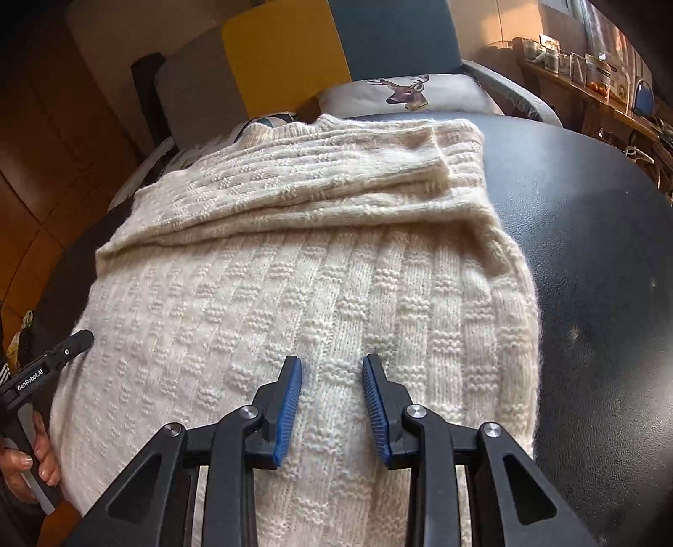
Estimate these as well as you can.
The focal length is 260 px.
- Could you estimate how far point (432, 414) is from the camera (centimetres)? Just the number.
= 7.6
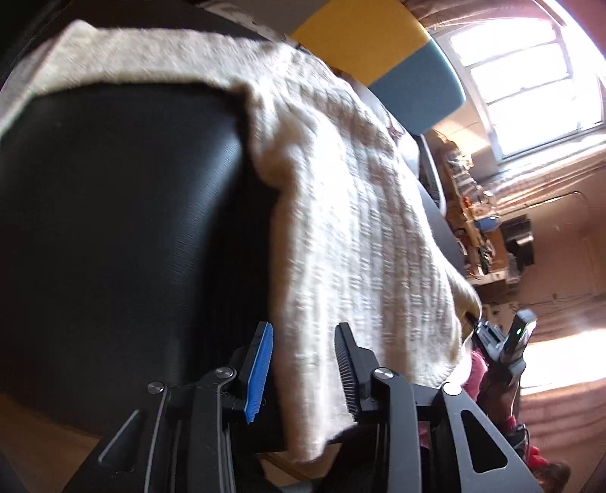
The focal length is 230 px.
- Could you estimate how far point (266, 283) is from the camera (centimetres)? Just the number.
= 16.4
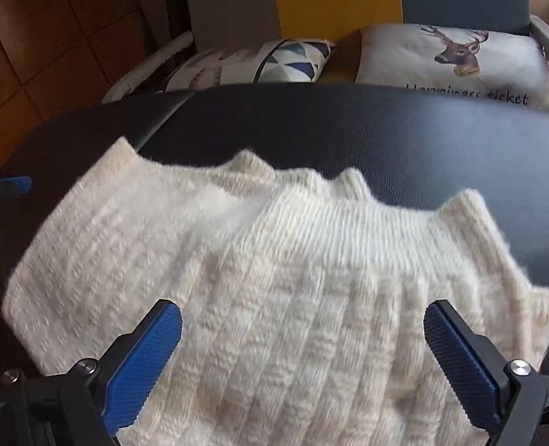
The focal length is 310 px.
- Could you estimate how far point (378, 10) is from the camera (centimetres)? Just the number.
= 67.3
